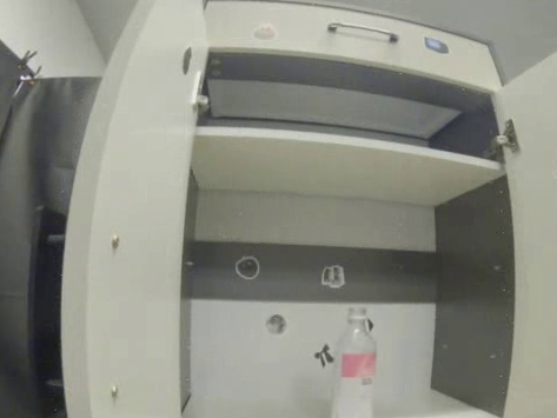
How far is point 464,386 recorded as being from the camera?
554 millimetres

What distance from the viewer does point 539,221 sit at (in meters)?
0.445

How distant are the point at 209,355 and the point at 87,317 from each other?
1.863 ft

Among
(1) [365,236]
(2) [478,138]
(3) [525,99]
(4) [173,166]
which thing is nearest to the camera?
(4) [173,166]

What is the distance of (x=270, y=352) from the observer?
670 millimetres

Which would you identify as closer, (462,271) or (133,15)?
(133,15)

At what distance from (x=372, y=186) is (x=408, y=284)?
0.795 feet

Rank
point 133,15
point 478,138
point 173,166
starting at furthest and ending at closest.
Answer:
point 478,138, point 173,166, point 133,15

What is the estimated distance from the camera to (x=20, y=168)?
1024 millimetres

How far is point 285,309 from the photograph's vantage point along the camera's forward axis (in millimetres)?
696

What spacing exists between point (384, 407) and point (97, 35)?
314.7 centimetres

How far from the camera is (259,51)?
549 mm

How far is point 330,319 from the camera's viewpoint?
0.697 metres

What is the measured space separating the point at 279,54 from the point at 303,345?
59.2 centimetres

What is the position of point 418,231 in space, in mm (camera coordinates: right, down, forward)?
(298, 45, 764)

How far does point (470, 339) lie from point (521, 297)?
0.168m

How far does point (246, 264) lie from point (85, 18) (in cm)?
270.5

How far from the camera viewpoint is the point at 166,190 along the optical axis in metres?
0.341

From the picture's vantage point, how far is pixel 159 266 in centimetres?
31.6

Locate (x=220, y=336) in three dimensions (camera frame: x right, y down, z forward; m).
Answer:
(-0.111, 0.272, 0.672)

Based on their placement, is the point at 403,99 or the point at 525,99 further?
the point at 403,99

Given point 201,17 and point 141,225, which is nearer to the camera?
point 141,225

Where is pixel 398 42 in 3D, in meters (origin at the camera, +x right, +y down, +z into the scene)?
(0.202, -0.337, 0.577)
